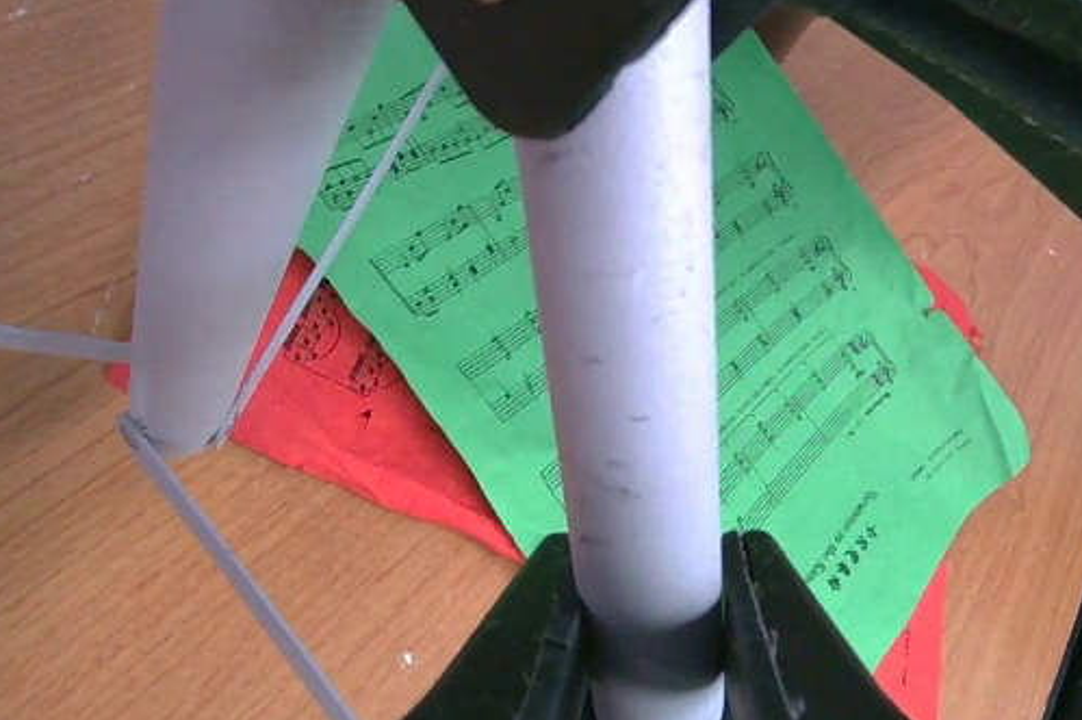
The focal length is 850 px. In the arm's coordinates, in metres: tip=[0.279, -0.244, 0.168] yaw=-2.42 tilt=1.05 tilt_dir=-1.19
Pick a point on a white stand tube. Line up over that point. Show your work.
White stand tube: pixel (640, 404)
Where the gripper would land: (349, 686)
Error right in the picture ≈ -0.022 m (measured parallel to the ground, though from here the point appears right of the landing spot)
Error up in the picture ≈ 0.005 m
Picture right, in the arm's axes = (cos(yaw), sin(yaw)) = (cos(-2.42), sin(-2.42)) = (-0.751, -0.661)
Picture up, in the arm's axes = (-sin(yaw), cos(yaw)) = (0.661, -0.751)
Move = error right · picture right + error up · picture up = -0.022 · (-0.751, -0.661) + 0.005 · (0.661, -0.751) = (0.020, 0.011) m
Goal = tip + move = (0.279, -0.244) + (0.020, 0.011) = (0.299, -0.233) m
Length of the move = √(0.020² + 0.011²) = 0.023 m
Lined up before moving (within 0.02 m)? 0.023 ≥ 0.02, so no
